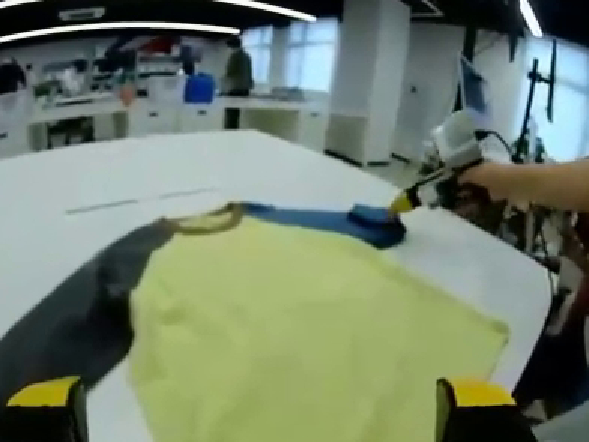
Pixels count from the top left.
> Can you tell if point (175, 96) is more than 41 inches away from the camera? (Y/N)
Y
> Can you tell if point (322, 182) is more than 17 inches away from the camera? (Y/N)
Y
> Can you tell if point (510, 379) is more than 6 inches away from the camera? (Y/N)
Y
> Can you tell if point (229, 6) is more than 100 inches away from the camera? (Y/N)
Y
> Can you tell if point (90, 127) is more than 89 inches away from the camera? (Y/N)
Y
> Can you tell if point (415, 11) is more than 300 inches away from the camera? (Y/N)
N
